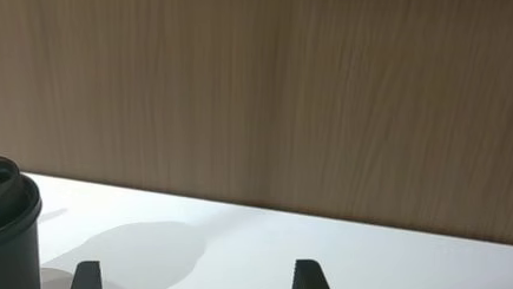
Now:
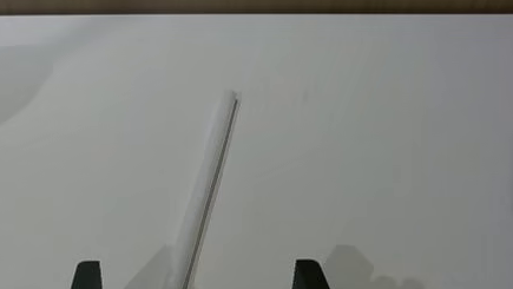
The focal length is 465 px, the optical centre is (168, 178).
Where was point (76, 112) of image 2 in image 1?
[223, 286]
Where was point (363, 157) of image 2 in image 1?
out of view
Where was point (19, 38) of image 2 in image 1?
[176, 214]
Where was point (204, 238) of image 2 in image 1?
out of view
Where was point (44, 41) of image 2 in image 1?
[196, 220]
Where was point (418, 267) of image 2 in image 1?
out of view
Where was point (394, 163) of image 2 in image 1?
out of view
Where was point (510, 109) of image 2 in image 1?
out of view
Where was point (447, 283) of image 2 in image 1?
out of view
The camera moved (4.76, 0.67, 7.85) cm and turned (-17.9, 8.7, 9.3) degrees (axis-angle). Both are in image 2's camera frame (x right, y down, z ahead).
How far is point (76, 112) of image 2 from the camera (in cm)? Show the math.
Same point in image 1: (223, 286)
Lens distortion: small
With the camera's turn undone = (223, 286) rotated by (17.9, -8.7, -9.3) degrees = (156, 135)
Shift in x = 156 - 76 = 80 px
Pixels from centre = 156 - 168 = -12 px
Depth = (focal length * move right - pixels from centre * move ahead) / shift = (465 * 4.76 - (-12) * 7.85) / 80 = (2213.4 - (-94.2)) / 80 = 2307.6 / 80 = 28.8 cm
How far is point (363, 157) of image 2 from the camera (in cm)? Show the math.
Same point in image 1: out of view, so can't triangulate
Estimated depth ~ 25.3 cm
